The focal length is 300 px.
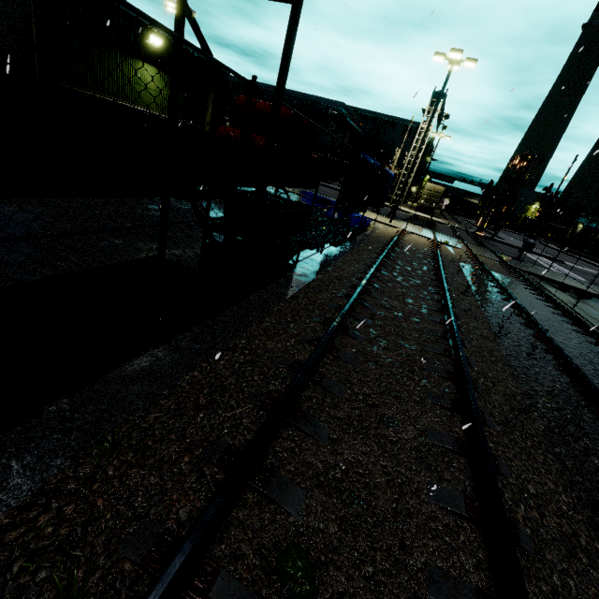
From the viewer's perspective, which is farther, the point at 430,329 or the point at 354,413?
the point at 430,329

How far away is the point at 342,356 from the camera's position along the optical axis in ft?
14.3

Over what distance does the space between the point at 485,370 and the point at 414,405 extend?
2295mm

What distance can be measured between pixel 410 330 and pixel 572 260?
5454 centimetres

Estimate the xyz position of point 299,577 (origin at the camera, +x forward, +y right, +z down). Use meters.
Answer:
(1.89, 0.00, 1.75)

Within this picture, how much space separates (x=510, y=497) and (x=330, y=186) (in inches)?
1682

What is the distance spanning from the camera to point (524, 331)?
7.73 meters

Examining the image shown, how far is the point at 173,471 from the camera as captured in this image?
2.35 m

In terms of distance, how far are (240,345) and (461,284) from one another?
9552mm

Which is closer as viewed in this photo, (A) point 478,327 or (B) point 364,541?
(B) point 364,541

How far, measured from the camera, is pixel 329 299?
623 cm

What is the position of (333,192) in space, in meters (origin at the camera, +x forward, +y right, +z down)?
(37.31, 4.26, -13.35)

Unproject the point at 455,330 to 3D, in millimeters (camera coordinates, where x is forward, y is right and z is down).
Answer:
(5902, 3071, 618)

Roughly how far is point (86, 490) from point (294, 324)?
3305mm

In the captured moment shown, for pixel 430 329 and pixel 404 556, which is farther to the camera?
pixel 430 329

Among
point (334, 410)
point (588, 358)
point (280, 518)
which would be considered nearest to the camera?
point (280, 518)

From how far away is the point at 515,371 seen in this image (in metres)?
5.84

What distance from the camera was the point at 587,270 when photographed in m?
36.0

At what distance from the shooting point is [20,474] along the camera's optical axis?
2.18 m

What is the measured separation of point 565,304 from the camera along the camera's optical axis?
12.9 metres

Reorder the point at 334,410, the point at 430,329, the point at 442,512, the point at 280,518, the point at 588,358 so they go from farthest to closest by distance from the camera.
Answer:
the point at 588,358 → the point at 430,329 → the point at 334,410 → the point at 442,512 → the point at 280,518

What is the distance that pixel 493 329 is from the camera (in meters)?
7.61

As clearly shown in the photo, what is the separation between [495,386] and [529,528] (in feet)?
8.39
